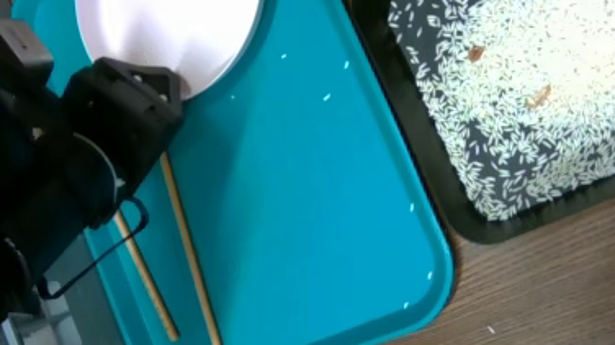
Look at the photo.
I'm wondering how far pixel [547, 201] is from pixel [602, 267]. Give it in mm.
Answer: 52
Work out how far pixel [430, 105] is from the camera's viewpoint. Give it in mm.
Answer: 351
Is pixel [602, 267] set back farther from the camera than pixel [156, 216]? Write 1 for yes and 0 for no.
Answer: 0
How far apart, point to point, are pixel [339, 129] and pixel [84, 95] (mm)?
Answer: 167
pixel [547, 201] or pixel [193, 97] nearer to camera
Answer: pixel [547, 201]
